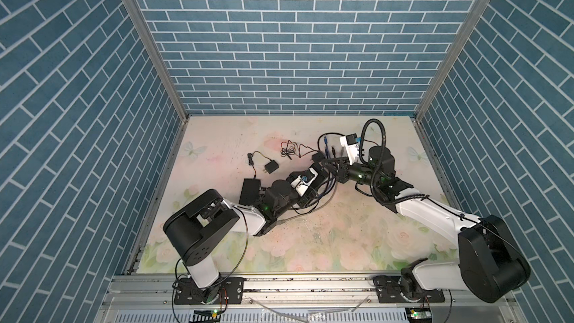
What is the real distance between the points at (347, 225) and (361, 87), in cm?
62.1
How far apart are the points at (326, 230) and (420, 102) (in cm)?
80.2
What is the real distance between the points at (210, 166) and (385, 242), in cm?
74.1
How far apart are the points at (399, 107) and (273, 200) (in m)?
0.895
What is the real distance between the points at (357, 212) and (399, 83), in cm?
62.0
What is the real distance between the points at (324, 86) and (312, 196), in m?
0.555
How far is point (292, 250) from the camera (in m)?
0.834
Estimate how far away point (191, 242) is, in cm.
45.7
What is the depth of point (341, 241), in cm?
85.3
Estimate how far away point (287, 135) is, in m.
1.162
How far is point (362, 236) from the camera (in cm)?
86.5
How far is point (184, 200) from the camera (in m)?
0.952
